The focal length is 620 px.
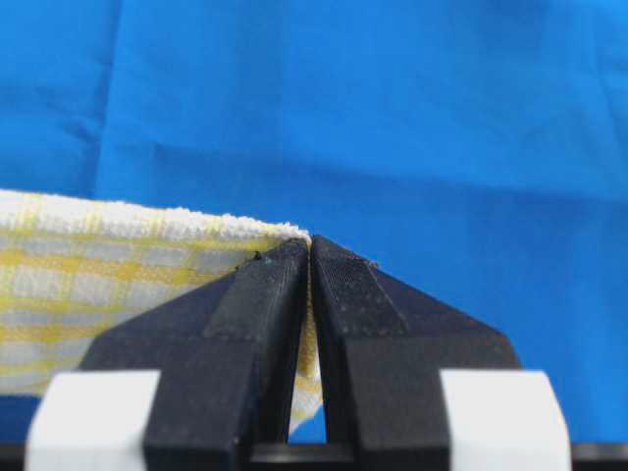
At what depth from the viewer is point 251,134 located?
0.286 m

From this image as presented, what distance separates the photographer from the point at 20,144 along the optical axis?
253 mm

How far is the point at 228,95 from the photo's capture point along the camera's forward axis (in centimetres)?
29.0

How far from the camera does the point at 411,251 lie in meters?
0.286

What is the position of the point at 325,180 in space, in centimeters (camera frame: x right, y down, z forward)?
(1.0, -2.4, 28.7)

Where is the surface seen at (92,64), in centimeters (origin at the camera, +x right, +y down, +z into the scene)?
(-9.3, -7.4, 27.6)

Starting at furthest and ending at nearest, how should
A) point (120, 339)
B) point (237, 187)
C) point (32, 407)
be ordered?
1. point (237, 187)
2. point (32, 407)
3. point (120, 339)

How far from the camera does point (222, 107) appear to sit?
0.287 meters

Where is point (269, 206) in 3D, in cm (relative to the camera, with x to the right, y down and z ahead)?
(-1.5, -1.1, 27.4)

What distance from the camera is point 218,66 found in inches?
11.61

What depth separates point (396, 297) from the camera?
9.8cm

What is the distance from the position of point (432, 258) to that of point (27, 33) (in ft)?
0.676

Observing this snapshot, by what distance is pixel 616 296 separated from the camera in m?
0.308

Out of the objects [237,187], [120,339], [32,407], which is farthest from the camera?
[237,187]

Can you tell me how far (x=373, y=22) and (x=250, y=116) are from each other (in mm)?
95

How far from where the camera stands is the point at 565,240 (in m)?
0.313

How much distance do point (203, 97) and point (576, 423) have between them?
0.223m

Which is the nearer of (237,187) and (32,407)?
(32,407)

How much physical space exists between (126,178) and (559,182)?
218 mm

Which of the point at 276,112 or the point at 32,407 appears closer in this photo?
the point at 32,407

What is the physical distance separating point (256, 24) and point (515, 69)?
147 millimetres

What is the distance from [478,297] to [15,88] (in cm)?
22.3

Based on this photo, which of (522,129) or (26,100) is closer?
(26,100)
